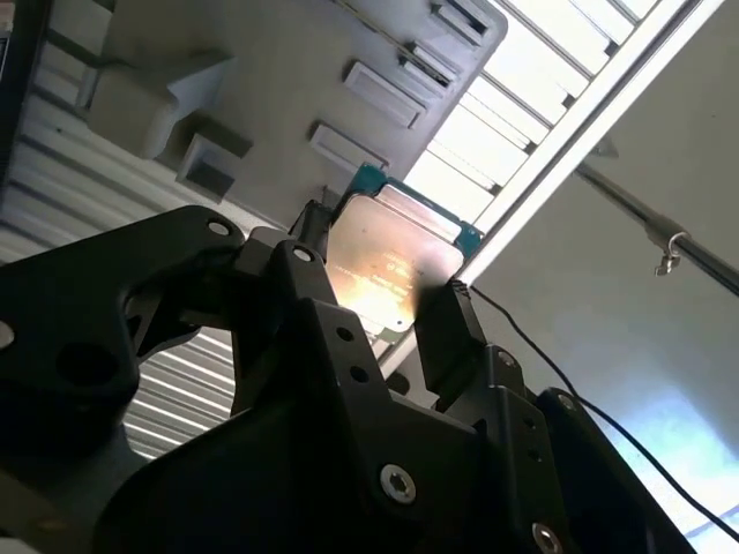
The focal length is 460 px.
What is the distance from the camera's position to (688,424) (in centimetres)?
178.8

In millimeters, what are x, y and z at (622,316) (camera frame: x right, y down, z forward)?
(836, 134, 1490)

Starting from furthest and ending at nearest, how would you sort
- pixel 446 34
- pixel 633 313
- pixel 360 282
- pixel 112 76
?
1. pixel 633 313
2. pixel 446 34
3. pixel 112 76
4. pixel 360 282

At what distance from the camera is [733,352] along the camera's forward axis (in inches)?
62.57

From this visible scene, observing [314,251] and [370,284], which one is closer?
[314,251]

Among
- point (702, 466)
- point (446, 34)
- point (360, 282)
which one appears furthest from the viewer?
point (702, 466)

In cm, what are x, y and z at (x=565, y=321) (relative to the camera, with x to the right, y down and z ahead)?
(64.6, 14.9, 149.5)

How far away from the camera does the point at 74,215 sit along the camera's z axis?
1.187 feet

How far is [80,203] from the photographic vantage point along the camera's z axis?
0.357m

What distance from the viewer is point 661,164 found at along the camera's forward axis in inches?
47.83

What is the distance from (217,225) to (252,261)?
0.040ft

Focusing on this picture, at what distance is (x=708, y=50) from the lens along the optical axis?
107.1 centimetres

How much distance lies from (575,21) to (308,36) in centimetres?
17.7

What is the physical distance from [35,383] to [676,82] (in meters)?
1.404

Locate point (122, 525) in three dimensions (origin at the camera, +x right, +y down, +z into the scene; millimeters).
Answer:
(-28, 28, 51)

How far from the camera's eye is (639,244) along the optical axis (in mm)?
1346

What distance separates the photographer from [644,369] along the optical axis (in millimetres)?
1620

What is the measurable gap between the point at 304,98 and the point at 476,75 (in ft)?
0.389

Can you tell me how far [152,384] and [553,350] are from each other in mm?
1395

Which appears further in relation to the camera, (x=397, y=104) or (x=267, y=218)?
(x=267, y=218)

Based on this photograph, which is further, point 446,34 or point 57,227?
point 57,227

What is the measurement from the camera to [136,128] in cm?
18.9

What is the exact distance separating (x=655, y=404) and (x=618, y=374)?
0.252 metres
